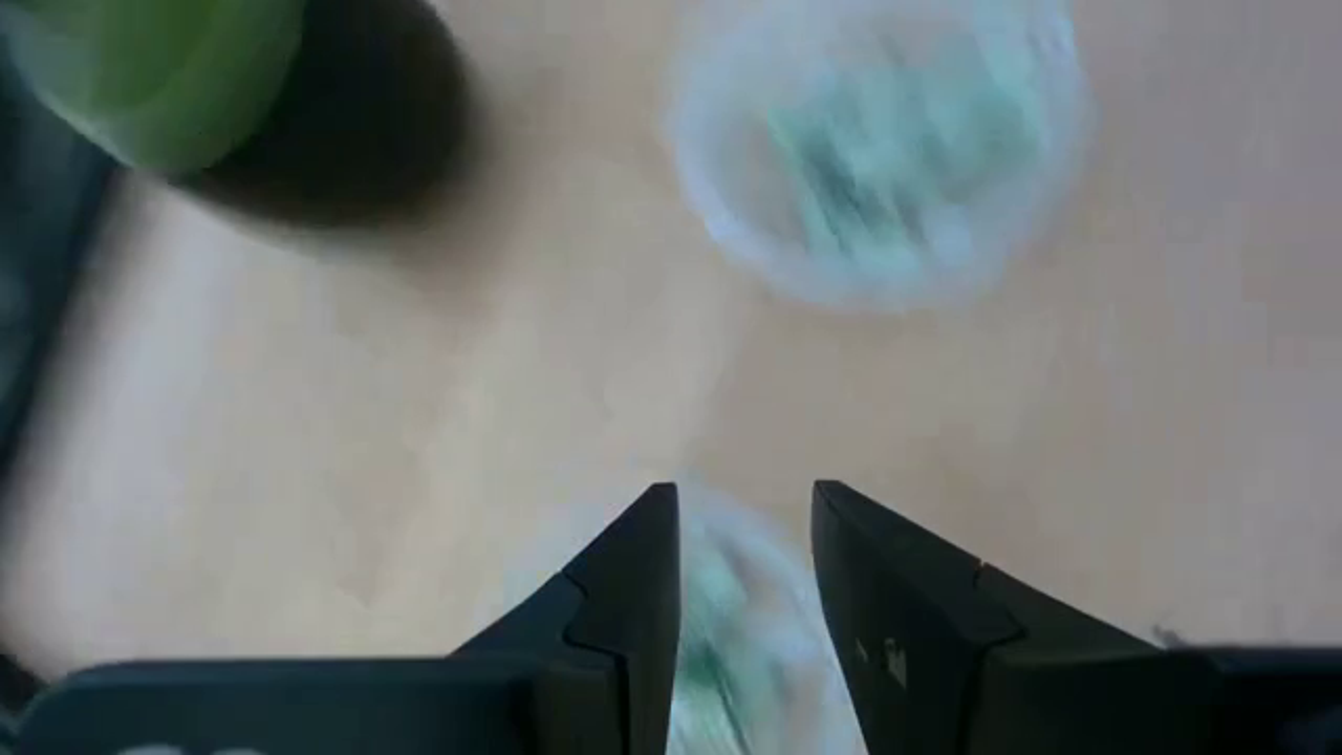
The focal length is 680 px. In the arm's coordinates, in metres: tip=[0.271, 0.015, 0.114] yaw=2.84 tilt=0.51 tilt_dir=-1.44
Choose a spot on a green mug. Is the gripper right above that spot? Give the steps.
Green mug: pixel (160, 72)
Spot straight below the gripper: (795, 481)
Gap right in the picture ≈ -0.177 m
Gap up in the picture ≈ 0.123 m
Picture right, in the arm's axes = (cos(yaw), sin(yaw)) = (cos(2.84), sin(2.84)) = (-0.955, 0.297)
Picture up, in the arm's axes = (-sin(yaw), cos(yaw)) = (-0.297, -0.955)
Move = gap right × picture right + gap up × picture up = -0.177 × (-0.955, 0.297) + 0.123 × (-0.297, -0.955) = (0.133, -0.170) m
New position = tip + move = (0.271, 0.015) + (0.133, -0.170) = (0.404, -0.155) m
Length of the move = √(0.133² + (-0.170)²) = 0.216 m
Lined up (within 0.02 m)? 0.216 ≥ 0.02, so no
